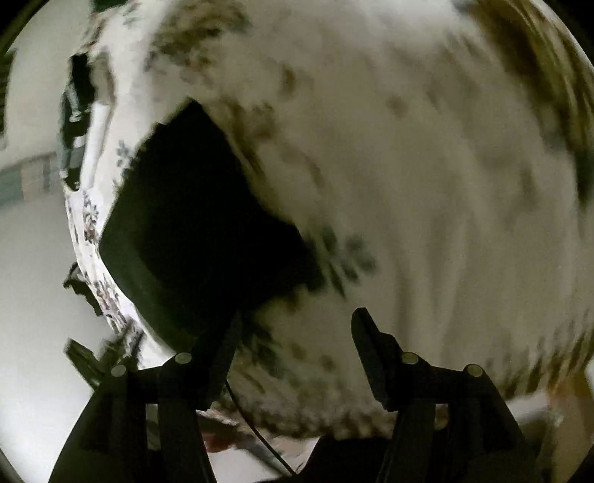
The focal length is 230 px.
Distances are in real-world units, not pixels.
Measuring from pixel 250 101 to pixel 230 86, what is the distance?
31 millimetres

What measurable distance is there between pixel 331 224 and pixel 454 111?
10.9cm

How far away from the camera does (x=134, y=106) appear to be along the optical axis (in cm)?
23.9

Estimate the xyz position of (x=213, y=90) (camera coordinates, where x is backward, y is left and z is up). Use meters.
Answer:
(-0.171, 0.075, 0.139)

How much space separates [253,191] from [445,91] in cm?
15.3

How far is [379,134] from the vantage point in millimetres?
123

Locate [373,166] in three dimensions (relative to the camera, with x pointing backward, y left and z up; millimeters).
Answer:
(-130, -46, 45)

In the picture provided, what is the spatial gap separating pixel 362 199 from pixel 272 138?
0.08 metres

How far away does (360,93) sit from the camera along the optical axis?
12.1 centimetres

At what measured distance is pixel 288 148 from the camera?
15.4 cm

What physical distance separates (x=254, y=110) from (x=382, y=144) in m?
0.10

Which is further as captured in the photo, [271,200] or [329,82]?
[271,200]

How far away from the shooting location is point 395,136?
119 millimetres

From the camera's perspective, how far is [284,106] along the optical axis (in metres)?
0.15

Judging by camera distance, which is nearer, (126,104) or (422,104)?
(422,104)

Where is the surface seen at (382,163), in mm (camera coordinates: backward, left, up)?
(-127, -50, 46)

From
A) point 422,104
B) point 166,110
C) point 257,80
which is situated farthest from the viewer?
point 166,110

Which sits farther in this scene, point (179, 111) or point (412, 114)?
point (179, 111)

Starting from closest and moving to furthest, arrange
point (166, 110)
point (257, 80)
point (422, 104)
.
1. point (422, 104)
2. point (257, 80)
3. point (166, 110)

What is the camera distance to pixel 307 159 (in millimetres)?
150

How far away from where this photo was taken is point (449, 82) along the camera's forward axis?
91mm

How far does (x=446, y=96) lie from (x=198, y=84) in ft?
0.70

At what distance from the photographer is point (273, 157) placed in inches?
6.36
